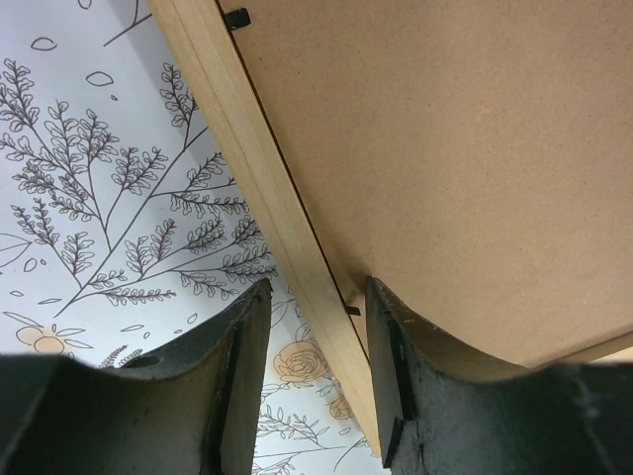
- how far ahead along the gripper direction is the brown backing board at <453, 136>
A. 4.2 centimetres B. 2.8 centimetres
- B
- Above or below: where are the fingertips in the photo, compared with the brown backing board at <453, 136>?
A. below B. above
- A
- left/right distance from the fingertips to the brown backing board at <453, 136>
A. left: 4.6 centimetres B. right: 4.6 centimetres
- B
